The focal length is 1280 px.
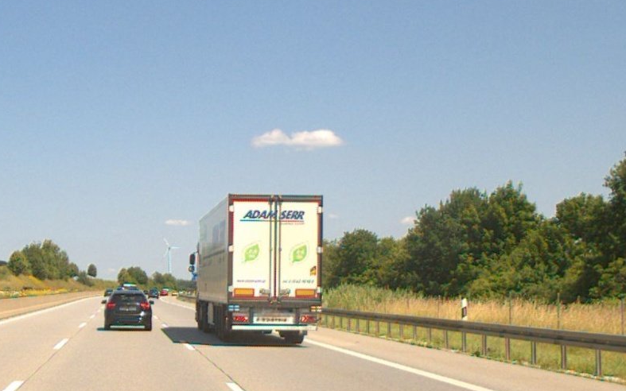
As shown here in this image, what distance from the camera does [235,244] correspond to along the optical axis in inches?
1347

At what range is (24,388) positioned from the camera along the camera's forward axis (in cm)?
1886

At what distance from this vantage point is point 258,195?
3456 centimetres

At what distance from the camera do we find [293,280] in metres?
34.5

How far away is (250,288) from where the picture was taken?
3433 cm

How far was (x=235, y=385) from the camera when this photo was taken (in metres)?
20.0

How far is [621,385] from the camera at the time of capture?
2184 centimetres

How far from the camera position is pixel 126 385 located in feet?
65.1

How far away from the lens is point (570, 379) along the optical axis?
908 inches

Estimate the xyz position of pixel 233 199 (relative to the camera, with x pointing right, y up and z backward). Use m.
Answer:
(-2.09, -0.10, -34.00)
